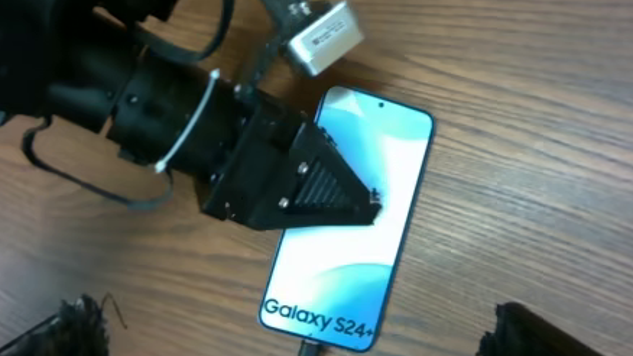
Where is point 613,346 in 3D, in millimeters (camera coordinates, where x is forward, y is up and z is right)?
(263, -92, 162)

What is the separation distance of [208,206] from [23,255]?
0.945ft

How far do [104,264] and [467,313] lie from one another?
282 mm

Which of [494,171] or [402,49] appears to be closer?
[494,171]

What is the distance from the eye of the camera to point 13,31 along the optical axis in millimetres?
167

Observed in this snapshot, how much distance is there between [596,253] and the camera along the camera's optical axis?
270 millimetres

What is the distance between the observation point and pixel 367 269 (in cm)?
30.1

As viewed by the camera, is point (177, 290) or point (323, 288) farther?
point (177, 290)

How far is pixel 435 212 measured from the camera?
30.2 centimetres

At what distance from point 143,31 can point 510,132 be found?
0.222 metres

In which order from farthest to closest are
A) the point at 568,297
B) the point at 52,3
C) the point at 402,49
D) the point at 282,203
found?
the point at 402,49
the point at 568,297
the point at 282,203
the point at 52,3

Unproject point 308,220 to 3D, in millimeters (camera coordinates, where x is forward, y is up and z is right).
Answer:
(261, -23, -4)

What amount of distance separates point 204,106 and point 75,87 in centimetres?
5.8

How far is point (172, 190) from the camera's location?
37.1 centimetres

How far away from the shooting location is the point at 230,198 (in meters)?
0.231

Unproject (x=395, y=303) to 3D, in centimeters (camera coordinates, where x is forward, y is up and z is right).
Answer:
(30.4, -7.9, 5.0)

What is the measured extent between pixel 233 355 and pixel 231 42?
0.236 meters

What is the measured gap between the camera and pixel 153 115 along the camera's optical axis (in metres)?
0.222

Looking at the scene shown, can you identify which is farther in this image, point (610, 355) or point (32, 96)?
point (610, 355)

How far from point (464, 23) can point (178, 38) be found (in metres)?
0.230

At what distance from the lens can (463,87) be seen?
0.306 m

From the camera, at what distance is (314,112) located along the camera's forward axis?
339mm

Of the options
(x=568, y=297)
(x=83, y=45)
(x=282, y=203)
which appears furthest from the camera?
(x=568, y=297)
